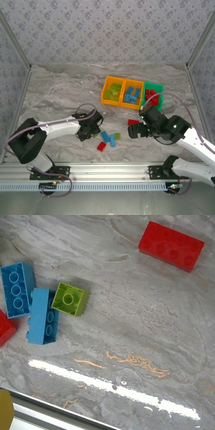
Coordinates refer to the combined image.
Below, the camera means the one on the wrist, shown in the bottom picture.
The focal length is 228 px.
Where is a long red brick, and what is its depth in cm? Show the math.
Location: (171, 245)
Opposite edges: (143, 234), (198, 257)
Apparent span = √((198 - 143)² + (257 - 234)²) = 60 px
Physical span ≈ 6.4 cm
Depth = focal length · physical span / apparent span = 228 · 6.4 / 60 = 24.3 cm
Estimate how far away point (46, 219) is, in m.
0.290
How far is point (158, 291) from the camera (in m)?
0.262
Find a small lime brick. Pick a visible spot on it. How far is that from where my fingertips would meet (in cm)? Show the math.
Where the fingertips would meet: at (123, 398), depth ≈ 9.3 cm
Small lime brick: at (69, 299), depth ≈ 26.8 cm
Forward = object depth - fingertip depth = 26.8 - 9.3 = 17.5 cm
Right of the fingertips ≈ -6.2 cm
Down from the fingertips ≈ -5.1 cm
Distance = √(forward² + right² + down²) = √(17.5² + (-6.2)² + (-5.1)²) = 19.3 cm
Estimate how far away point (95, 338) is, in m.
0.276
